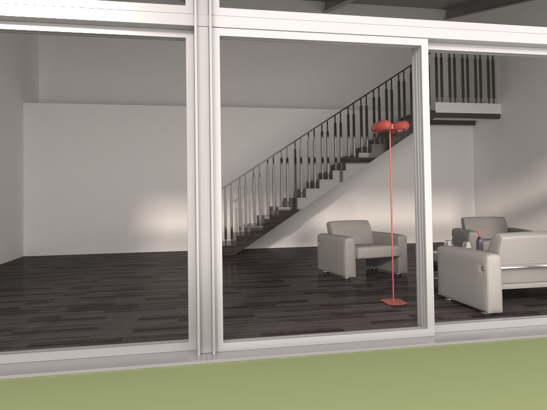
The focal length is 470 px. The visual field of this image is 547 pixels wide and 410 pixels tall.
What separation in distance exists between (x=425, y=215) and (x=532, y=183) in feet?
22.6

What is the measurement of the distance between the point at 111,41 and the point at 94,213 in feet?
12.9

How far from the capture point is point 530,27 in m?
3.68

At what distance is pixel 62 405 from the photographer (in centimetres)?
242

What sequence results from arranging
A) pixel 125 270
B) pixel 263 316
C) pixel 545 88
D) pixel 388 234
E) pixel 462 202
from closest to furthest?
pixel 263 316, pixel 388 234, pixel 125 270, pixel 545 88, pixel 462 202

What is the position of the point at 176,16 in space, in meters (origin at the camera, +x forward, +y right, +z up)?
(3.18, -0.65, 1.14)

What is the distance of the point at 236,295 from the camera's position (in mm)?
5143

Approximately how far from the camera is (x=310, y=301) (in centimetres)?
480

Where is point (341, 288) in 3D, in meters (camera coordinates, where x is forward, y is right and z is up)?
(5.48, 0.79, -1.17)

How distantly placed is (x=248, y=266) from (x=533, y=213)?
5.75m

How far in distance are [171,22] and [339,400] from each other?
2.54 metres

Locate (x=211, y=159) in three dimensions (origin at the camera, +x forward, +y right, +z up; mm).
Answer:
(3150, -411, 178)

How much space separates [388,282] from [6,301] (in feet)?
14.2

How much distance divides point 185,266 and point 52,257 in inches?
126

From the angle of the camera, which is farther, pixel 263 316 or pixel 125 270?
pixel 125 270

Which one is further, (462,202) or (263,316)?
(462,202)

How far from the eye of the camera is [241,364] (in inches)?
118

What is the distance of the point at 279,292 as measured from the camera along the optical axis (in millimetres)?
5284

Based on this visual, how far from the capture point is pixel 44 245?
9.26 m

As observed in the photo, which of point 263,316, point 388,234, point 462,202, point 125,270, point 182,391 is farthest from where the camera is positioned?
point 462,202

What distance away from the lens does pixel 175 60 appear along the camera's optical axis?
10.8 metres

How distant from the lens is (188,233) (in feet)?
10.6

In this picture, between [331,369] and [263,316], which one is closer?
[331,369]
